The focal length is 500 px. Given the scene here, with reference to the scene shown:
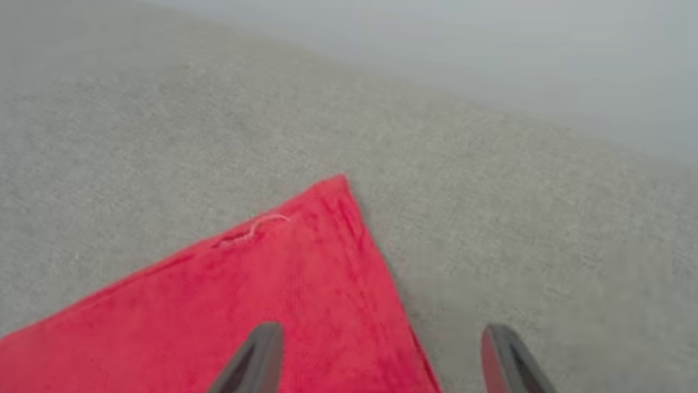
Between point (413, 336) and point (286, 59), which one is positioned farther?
point (286, 59)

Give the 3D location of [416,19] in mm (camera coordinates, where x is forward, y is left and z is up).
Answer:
(475, -62, 159)

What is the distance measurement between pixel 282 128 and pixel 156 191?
0.087 meters

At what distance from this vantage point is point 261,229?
0.946 feet

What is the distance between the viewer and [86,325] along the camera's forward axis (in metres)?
0.270

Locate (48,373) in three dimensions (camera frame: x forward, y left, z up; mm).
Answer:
(257, 154, -90)

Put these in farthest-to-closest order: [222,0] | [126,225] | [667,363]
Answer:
[222,0], [126,225], [667,363]

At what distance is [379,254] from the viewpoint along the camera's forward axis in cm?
26.8

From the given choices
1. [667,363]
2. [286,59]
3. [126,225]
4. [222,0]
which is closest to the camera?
[667,363]

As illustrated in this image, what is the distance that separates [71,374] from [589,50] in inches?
17.01

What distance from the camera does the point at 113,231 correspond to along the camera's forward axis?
11.96 inches

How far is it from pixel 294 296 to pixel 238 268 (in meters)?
0.036

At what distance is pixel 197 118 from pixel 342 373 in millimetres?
204

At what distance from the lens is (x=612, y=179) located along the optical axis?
0.292 metres

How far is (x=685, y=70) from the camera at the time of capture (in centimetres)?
39.4

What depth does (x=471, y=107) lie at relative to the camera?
0.346 m

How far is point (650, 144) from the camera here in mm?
461

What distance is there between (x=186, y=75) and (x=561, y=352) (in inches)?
12.29

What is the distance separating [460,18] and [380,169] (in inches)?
8.49

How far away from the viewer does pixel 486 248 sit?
265 millimetres

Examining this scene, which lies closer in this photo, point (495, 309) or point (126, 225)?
point (495, 309)

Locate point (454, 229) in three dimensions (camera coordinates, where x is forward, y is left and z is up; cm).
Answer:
(27.4, -5.8, -1.8)

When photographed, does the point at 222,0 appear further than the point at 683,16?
Yes
